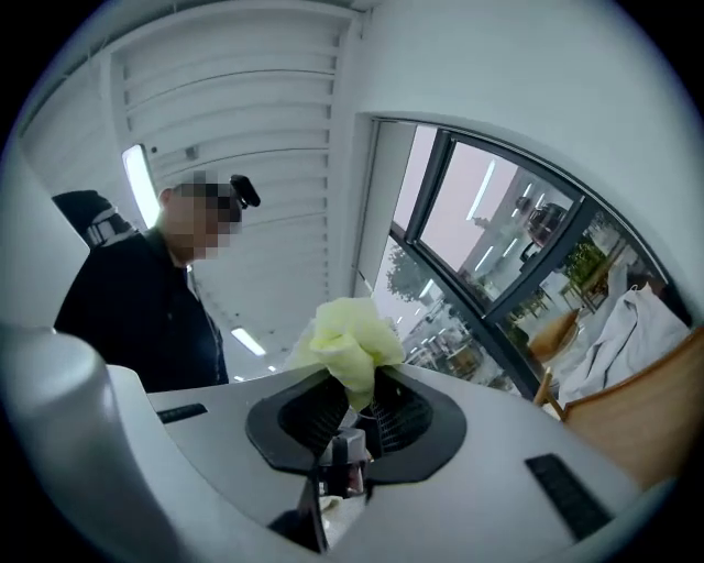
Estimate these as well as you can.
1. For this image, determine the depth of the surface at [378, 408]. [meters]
0.09 m
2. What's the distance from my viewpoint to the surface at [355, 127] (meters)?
1.08 m
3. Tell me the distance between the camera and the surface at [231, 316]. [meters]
2.38 m
